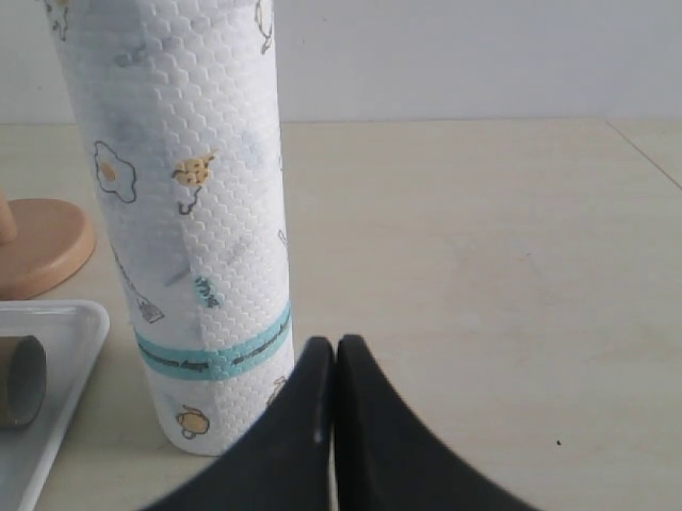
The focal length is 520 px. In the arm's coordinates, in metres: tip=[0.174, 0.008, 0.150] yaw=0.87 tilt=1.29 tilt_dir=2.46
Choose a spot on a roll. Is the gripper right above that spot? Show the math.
Roll: pixel (187, 213)
Where the gripper would land: below the picture
Offset right in the picture ≈ -0.059 m
Offset up in the picture ≈ 0.094 m
Picture right, in the arm's axes = (cos(yaw), sin(yaw)) = (cos(0.87), sin(0.87)) = (0.645, 0.764)
Picture up, in the arm's axes = (-sin(yaw), cos(yaw)) = (-0.764, 0.645)
Move = offset right * picture right + offset up * picture up = -0.059 * (0.645, 0.764) + 0.094 * (-0.764, 0.645) = (-0.110, 0.016) m
Target = tip + move = (0.174, 0.008) + (-0.110, 0.016) = (0.064, 0.024) m
Distance to move = sqrt((-0.110)^2 + 0.016^2) = 0.111 m
Lined up (within 0.02 m)? 0.111 >= 0.02, so no
